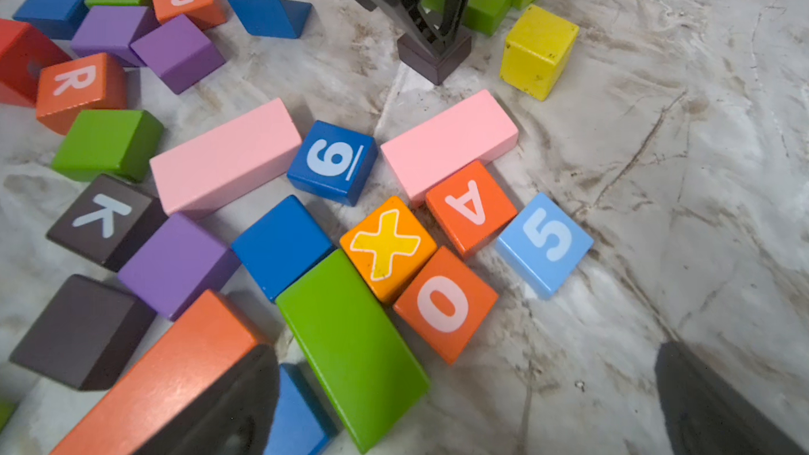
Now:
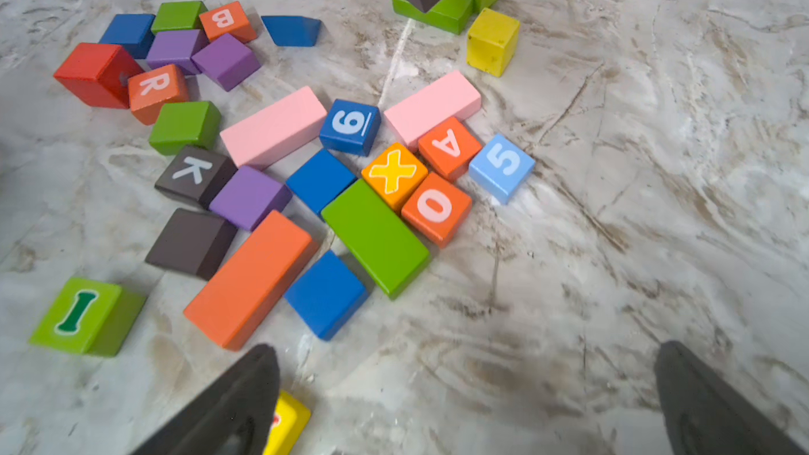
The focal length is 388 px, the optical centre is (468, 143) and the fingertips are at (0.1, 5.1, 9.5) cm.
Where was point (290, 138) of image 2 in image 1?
[246, 176]
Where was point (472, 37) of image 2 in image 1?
[511, 45]
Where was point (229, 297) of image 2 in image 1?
[119, 436]
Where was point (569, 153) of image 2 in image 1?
[638, 223]
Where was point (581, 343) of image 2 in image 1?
out of view
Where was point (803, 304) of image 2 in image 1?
out of view
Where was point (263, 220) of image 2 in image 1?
[192, 304]
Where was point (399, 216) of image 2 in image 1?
[389, 316]
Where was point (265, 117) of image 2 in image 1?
[216, 140]
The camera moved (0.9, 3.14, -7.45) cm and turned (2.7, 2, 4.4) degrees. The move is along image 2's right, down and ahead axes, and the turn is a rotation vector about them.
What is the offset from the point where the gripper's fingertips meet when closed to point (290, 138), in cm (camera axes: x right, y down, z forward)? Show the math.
Match in image 1: (246, 176)
Lens distortion: small
With the camera's turn undone = (246, 176) rotated by (-2.7, -2, -4.4) degrees = (230, 213)
Shift in y = 213 - 138 = 75 px
Pixels from centre = 213 - 143 = 70 px
Depth = (focal length × move down - pixels from centre × move ahead) / shift = (388 × 3.14 - 70 × (-7.45)) / 75 = (1218.32 - (-521.5)) / 75 = 1739.82 / 75 = 23.2 cm
Right of the camera = (x - centre x) × depth / focal length = (290 - 468) × 23.2 / 388 = -10.6 cm
Down from the camera = (y - centre y) × depth / focal length = (138 - 143) × 23.2 / 388 = -0.3 cm
From the fingertips = (right, down, depth) - fingertips = (-10.6, -0.3, 23.2) - (0.1, 5.1, 9.5) = (-10.7, -5.4, 13.7) cm
Between the fingers? no
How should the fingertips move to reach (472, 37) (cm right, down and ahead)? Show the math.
Match in image 1: (511, 45)
Lens distortion: small, but non-square pixels can throw off triangulation
Depth by eye ≈ 27.0 cm
Right of the camera ≈ 0.3 cm
Down from the camera ≈ -6.9 cm
From the fingertips = (right, down, depth) - fingertips = (0.3, -6.9, 27.0) - (0.1, 5.1, 9.5) = (0.2, -12.0, 17.5) cm
Between the fingers? no
